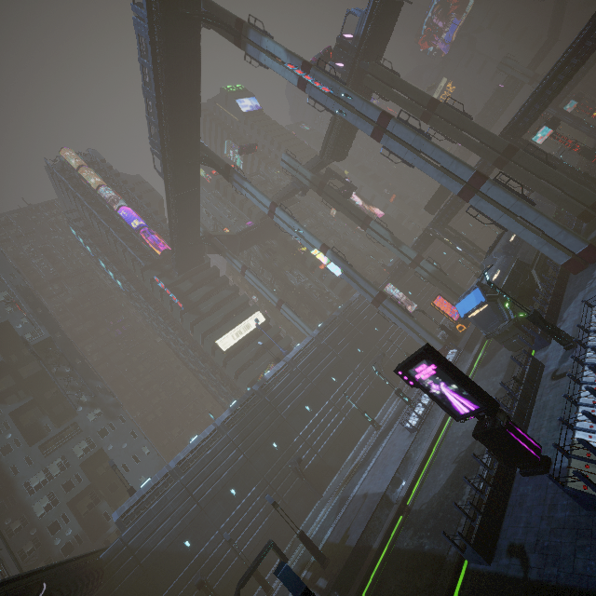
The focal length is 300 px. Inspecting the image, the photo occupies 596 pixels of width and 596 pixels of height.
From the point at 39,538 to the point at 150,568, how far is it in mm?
20073

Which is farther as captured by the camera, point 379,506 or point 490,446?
point 379,506

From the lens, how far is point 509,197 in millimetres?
21812

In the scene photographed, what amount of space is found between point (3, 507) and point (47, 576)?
29.2m

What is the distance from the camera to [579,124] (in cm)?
5025

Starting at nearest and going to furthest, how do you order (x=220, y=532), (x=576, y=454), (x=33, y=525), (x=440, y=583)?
1. (x=576, y=454)
2. (x=440, y=583)
3. (x=220, y=532)
4. (x=33, y=525)

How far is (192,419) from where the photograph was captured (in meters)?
67.9

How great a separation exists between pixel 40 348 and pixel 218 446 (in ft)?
112

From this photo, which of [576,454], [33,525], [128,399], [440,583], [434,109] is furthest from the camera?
[128,399]

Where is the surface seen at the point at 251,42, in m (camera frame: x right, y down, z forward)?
(-4.62, -25.63, 29.88)

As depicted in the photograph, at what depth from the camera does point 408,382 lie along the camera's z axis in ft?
44.0

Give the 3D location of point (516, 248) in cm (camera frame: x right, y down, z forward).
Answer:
(1989, -454, 2714)

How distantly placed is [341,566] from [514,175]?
35.8m

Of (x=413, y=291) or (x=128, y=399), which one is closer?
(x=413, y=291)

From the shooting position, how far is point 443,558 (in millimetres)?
13531

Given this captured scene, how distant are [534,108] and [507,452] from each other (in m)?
37.0

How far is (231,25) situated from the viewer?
2967 cm

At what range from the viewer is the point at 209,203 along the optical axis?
233 ft

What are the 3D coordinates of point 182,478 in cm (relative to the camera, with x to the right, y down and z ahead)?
(-1162, 1821, 3011)

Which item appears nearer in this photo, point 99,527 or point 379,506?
point 379,506

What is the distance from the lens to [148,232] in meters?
61.5

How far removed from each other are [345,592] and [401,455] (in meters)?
9.23

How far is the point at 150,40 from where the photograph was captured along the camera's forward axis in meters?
29.2
